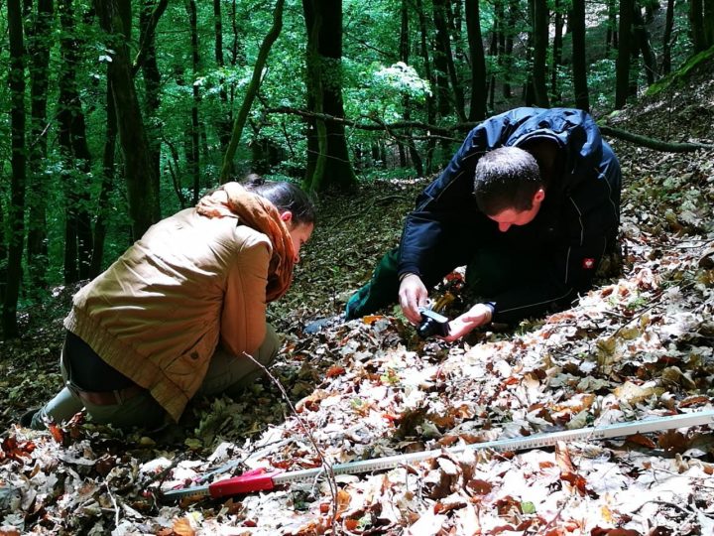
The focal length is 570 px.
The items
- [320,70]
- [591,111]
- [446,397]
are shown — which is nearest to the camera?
[446,397]

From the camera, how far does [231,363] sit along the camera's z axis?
11.3 ft

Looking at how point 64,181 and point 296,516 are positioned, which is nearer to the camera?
point 296,516

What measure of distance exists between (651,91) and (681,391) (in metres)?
13.8

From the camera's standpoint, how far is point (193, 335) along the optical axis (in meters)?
3.09

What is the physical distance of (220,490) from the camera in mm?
2383

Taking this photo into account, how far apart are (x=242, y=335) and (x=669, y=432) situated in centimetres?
218

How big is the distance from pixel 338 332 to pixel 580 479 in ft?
9.11

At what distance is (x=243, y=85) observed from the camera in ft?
35.9

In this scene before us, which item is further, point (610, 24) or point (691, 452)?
point (610, 24)

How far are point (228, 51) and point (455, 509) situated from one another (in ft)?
63.5

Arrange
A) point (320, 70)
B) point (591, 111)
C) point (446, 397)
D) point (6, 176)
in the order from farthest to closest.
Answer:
point (591, 111)
point (320, 70)
point (6, 176)
point (446, 397)

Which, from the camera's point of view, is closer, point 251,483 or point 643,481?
point 643,481

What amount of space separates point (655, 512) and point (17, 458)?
286 centimetres

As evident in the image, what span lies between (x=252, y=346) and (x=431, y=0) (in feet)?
50.7

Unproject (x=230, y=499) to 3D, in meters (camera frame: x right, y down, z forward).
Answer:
(-0.52, 0.95, 2.35)

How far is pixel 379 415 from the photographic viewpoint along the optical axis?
286 centimetres

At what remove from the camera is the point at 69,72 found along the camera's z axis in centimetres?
832

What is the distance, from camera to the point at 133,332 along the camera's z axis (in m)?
2.97

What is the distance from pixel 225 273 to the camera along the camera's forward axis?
304 centimetres

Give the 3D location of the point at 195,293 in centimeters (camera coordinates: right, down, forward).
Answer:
(-84, 13, 300)

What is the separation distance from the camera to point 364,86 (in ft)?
38.7

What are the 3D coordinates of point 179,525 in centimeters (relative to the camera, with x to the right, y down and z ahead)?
(-67, 97, 216)
